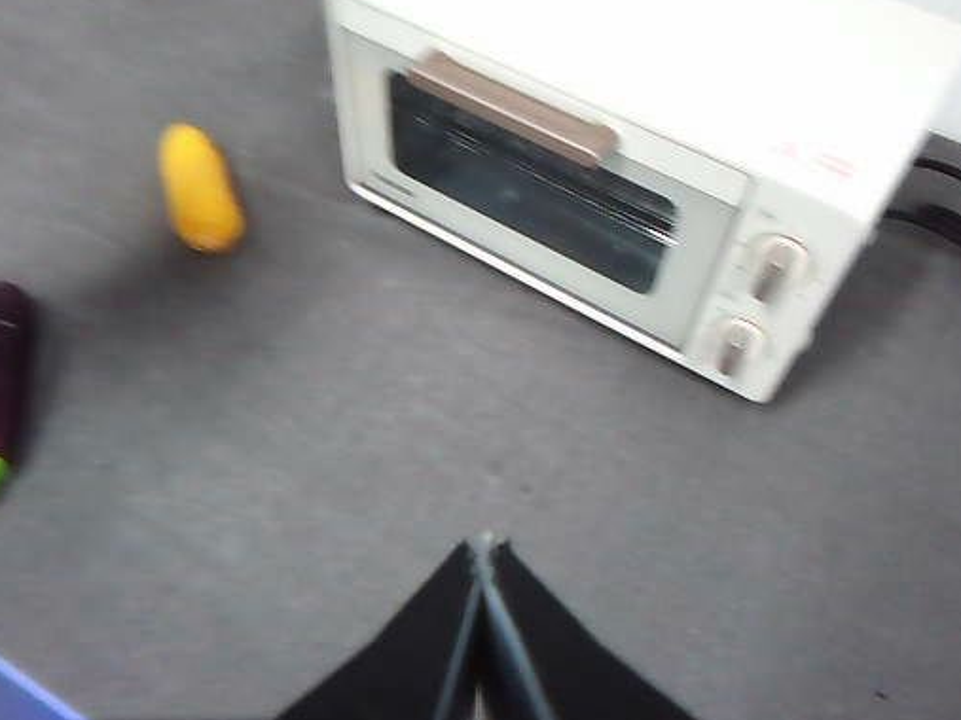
the elongated yellow-orange vegetable width, estimated (inches) = 2.0
